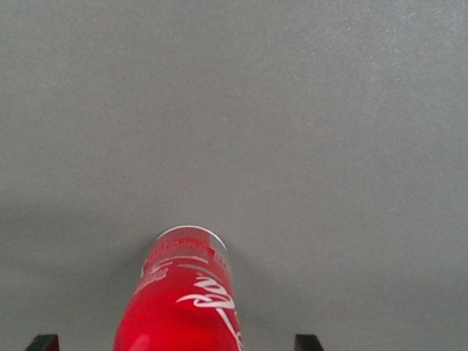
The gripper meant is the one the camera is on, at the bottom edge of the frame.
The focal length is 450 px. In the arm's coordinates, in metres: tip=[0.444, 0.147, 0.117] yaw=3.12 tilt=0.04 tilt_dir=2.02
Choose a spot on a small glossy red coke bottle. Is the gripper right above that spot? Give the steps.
Small glossy red coke bottle: pixel (178, 337)
Spot straight below the gripper: (172, 347)
Error right in the image ≈ 0.002 m
Error up in the image ≈ 0.000 m
Image right, in the arm's axes = (cos(yaw), sin(yaw)) = (cos(3.12), sin(3.12)) = (-1.000, 0.022)
Image up, in the arm's axes = (-sin(yaw), cos(yaw)) = (-0.022, -1.000)
Move = error right × image right + error up × image up = 0.002 × (-1.000, 0.022) + 0.000 × (-0.022, -1.000) = (-0.002, 0.000) m
New position = tip + move = (0.444, 0.147) + (-0.002, 0.000) = (0.442, 0.147) m
Length of the move = √((-0.002)² + 0.000²) = 0.002 m
Lined up (within 0.02 m)? 0.002 < 0.02, so yes
